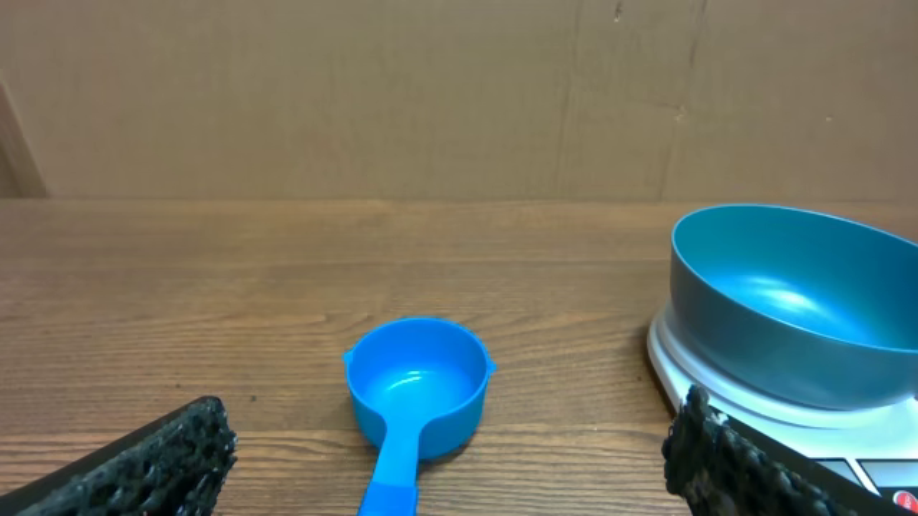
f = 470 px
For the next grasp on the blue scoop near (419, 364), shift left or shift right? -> left
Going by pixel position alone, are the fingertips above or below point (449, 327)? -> below
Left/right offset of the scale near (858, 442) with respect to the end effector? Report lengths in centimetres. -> 23.2 centimetres right
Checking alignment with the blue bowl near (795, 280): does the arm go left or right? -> right
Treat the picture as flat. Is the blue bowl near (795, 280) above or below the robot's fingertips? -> above
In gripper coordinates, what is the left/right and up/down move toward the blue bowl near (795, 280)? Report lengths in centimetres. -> 25.9 centimetres right, 10.0 centimetres down
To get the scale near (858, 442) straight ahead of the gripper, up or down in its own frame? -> down
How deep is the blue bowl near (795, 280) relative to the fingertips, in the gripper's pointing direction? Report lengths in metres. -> 0.244 metres
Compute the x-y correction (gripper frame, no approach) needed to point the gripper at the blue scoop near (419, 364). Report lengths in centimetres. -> 2.9 centimetres left, 13.8 centimetres down
